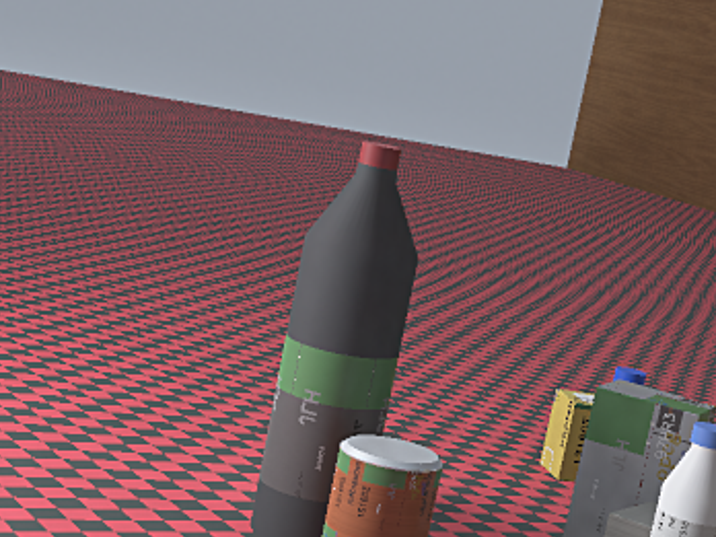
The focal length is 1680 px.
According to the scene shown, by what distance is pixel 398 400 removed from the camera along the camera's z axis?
6.167 ft

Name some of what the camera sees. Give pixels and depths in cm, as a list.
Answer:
- bottle [336, 348]: 126.6 cm

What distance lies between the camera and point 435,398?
1.93 m

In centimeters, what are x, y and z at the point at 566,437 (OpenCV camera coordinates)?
(20.5, 16.7, 164.8)

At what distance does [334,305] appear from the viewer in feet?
4.14

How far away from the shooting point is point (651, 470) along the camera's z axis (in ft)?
4.47

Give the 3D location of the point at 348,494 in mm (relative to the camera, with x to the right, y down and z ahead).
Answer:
(-7, 158, 1174)

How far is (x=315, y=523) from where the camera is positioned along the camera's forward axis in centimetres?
128.6

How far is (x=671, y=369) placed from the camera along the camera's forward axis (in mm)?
2448

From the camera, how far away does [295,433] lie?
128.2 centimetres

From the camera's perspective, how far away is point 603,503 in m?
1.38
